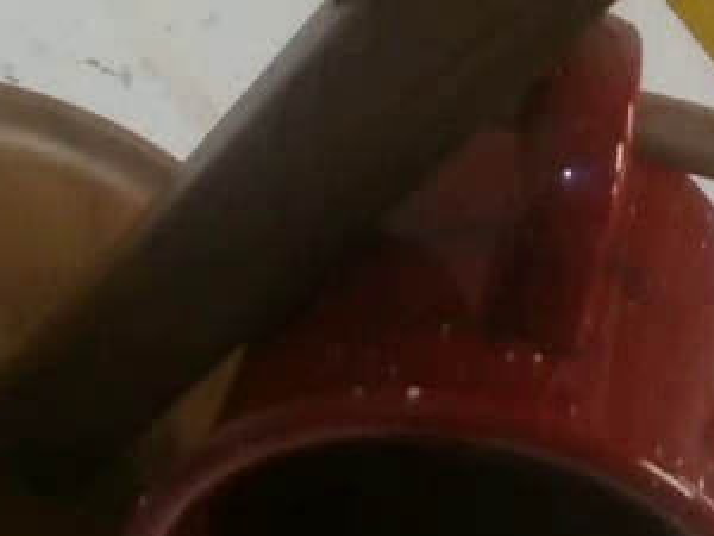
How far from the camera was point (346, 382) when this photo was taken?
18.3 centimetres

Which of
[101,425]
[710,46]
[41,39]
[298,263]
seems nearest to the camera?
[298,263]

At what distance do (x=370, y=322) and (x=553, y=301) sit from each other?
1.01 inches

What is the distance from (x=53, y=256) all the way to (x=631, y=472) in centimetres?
15.0

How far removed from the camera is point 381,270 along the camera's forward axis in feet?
0.66

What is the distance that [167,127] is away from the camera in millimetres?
353

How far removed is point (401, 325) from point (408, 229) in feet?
0.07

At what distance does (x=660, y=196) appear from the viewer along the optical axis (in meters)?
0.20

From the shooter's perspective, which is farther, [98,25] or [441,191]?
[98,25]

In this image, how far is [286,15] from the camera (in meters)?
0.40

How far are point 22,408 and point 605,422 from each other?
0.362ft

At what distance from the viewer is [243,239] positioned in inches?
8.05

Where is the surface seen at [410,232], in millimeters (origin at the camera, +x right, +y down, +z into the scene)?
(8, -5, 204)

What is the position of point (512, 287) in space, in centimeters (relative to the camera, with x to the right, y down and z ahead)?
(2.0, 0.2, 18.3)

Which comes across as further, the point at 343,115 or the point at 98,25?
the point at 98,25

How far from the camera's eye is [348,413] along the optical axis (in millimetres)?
178

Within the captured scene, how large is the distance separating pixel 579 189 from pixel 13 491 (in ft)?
0.42

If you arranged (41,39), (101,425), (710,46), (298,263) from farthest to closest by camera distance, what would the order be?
1. (710,46)
2. (41,39)
3. (101,425)
4. (298,263)

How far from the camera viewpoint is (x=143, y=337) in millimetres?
224

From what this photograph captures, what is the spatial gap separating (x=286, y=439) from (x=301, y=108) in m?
0.04

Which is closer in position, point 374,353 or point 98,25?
point 374,353

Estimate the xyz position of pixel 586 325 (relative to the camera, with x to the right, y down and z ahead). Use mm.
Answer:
(30, 7, 184)

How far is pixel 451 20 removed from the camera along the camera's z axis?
0.17 metres
